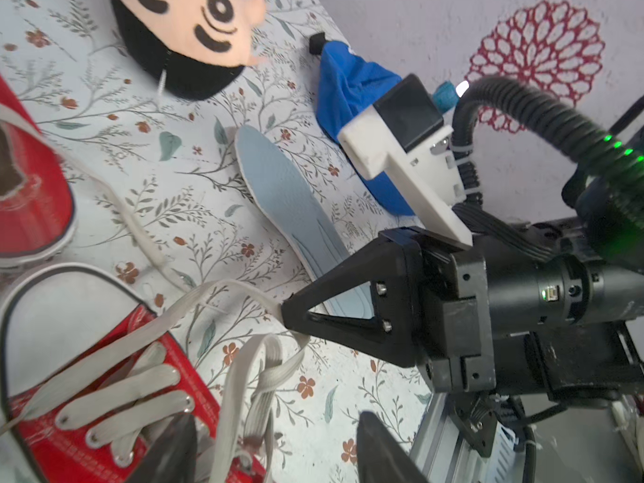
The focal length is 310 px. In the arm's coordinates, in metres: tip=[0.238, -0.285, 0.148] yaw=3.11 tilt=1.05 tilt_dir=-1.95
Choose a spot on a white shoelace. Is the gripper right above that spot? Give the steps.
White shoelace: at (195, 297)
Where the gripper would land: (174, 428)
Offset right in the image ~ -0.003 m
Offset up in the image ~ 0.075 m
Image right, in the arm's axes = (cos(yaw), sin(yaw)) = (cos(3.11), sin(3.11)) = (-1.000, 0.032)
Image up, in the arm's axes = (-sin(yaw), cos(yaw)) = (-0.032, -1.000)
Move = offset right * image right + offset up * image up = -0.003 * (-1.000, 0.032) + 0.075 * (-0.032, -1.000) = (0.001, -0.075) m
New position = tip + move = (0.238, -0.285) + (0.001, -0.075) = (0.239, -0.360) m
Length of the move = sqrt(0.001**2 + (-0.075)**2) = 0.075 m
Lined up (within 0.02 m)? 0.075 >= 0.02, so no
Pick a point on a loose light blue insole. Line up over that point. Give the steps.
Loose light blue insole: at (289, 200)
Where the gripper would land: (174, 428)
Offset right in the image ~ 0.085 m
Offset up in the image ~ 0.195 m
Image right, in the arm's axes = (cos(yaw), sin(yaw)) = (cos(3.11), sin(3.11)) = (-1.000, 0.032)
Image up, in the arm's axes = (-sin(yaw), cos(yaw)) = (-0.032, -1.000)
Move = offset right * image right + offset up * image up = 0.085 * (-1.000, 0.032) + 0.195 * (-0.032, -1.000) = (-0.091, -0.192) m
New position = tip + move = (0.238, -0.285) + (-0.091, -0.192) = (0.147, -0.477) m
Length of the move = sqrt((-0.091)**2 + (-0.192)**2) = 0.212 m
Already lined up (within 0.02 m)? 0.212 >= 0.02, so no
